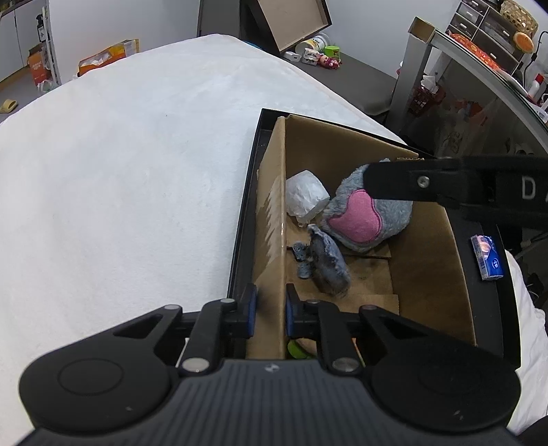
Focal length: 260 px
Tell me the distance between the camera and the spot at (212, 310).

9.1 centimetres.

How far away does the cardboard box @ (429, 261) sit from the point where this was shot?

20.0 centimetres.

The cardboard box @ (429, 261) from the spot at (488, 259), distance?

20.4 centimetres.

